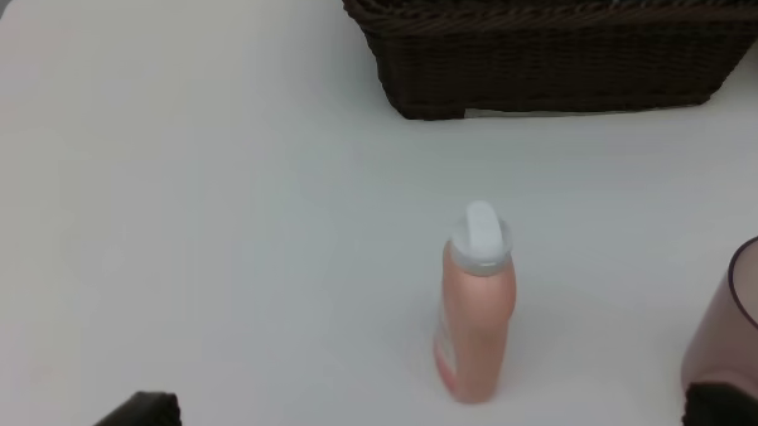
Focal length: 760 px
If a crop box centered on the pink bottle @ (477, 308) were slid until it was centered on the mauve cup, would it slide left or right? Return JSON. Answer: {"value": "right"}
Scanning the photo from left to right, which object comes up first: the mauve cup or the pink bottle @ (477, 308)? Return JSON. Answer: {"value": "the pink bottle"}
